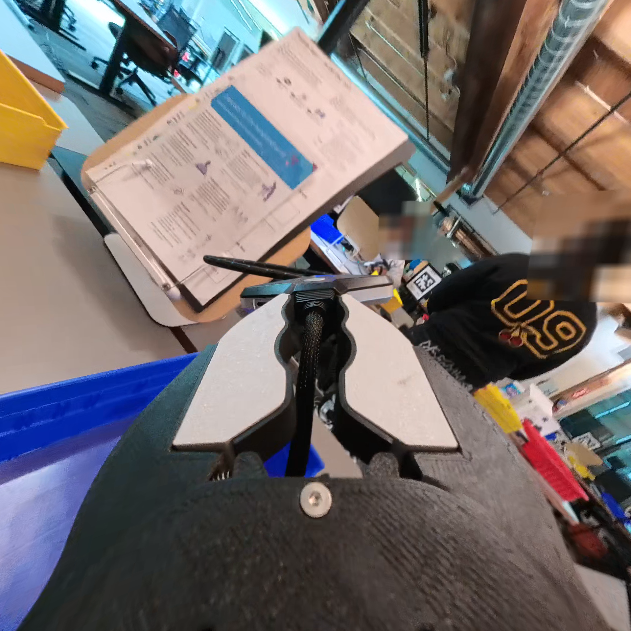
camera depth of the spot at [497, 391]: 65.0 inches
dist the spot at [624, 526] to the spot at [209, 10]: 386.4 inches
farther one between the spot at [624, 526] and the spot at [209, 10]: the spot at [209, 10]
